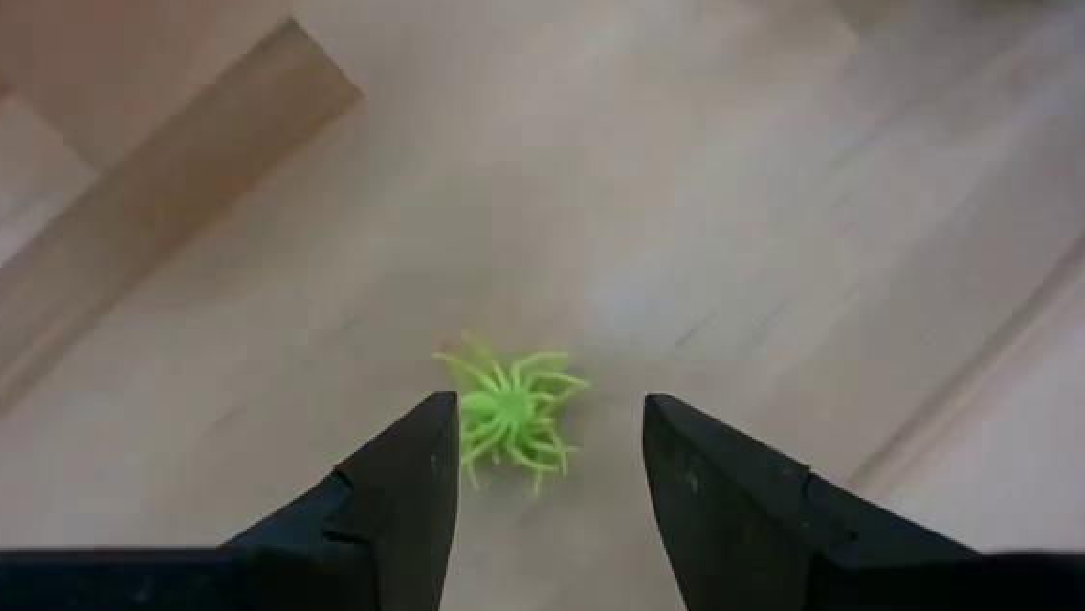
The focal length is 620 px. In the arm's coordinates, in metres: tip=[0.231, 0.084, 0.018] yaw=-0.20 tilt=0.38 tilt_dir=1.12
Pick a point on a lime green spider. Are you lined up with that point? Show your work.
Lime green spider: at (511, 395)
Spot straight below the gripper: (532, 402)
Gap right in the picture ≈ -0.004 m
Gap up in the picture ≈ 0.001 m
Picture right, in the arm's axes = (cos(yaw), sin(yaw)) = (cos(-0.20), sin(-0.20)) = (0.980, -0.199)
Picture up, in the arm's axes = (-sin(yaw), cos(yaw)) = (0.199, 0.980)
Move = gap right × picture right + gap up × picture up = -0.004 × (0.980, -0.199) + 0.001 × (0.199, 0.980) = (-0.004, 0.002) m
Target = tip + move = (0.231, 0.084) + (-0.004, 0.002) = (0.227, 0.086) m
Distance to move = √((-0.004)² + 0.002²) = 0.004 m
Lined up (within 0.02 m)? 0.004 < 0.02, so yes
